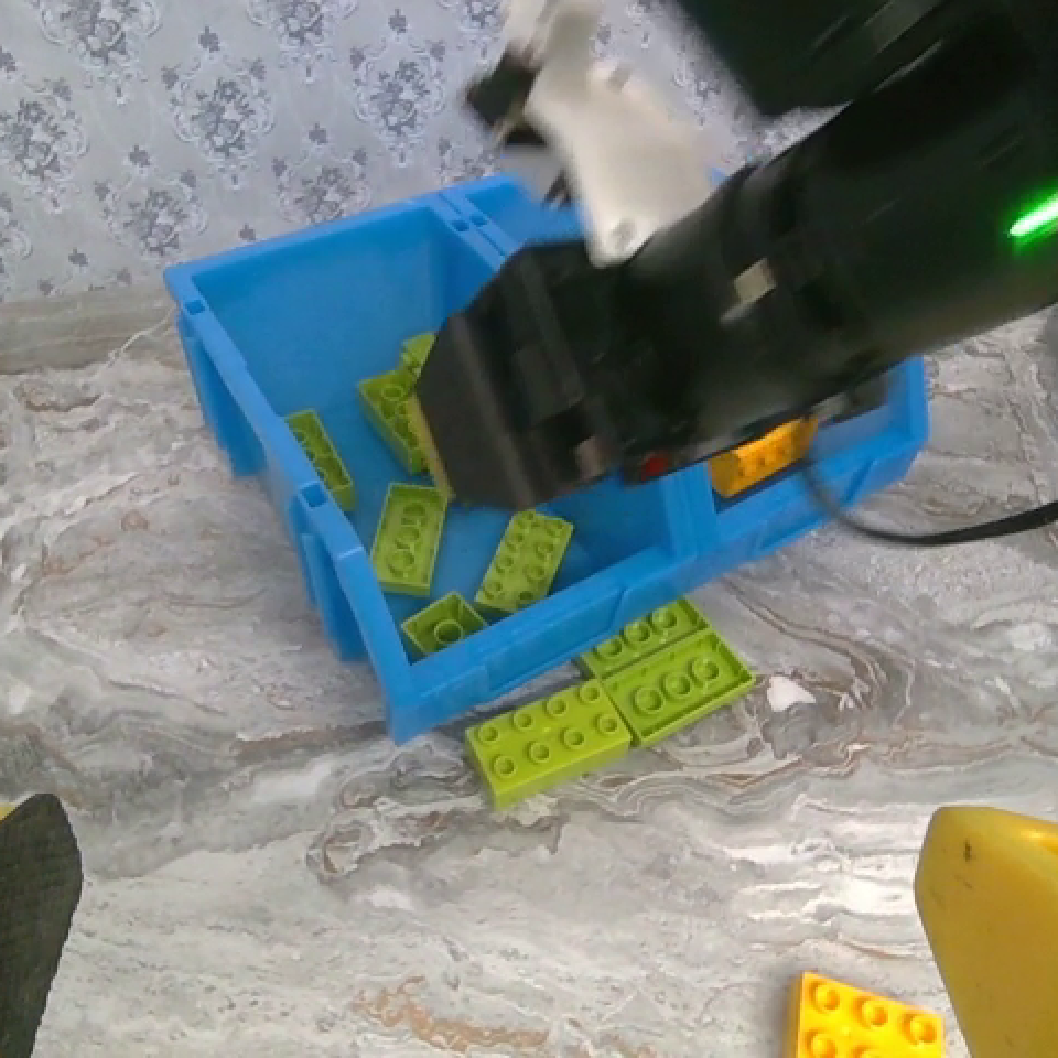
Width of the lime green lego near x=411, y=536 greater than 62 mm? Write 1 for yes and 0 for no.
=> 0
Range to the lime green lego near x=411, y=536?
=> Roughly 44 cm.
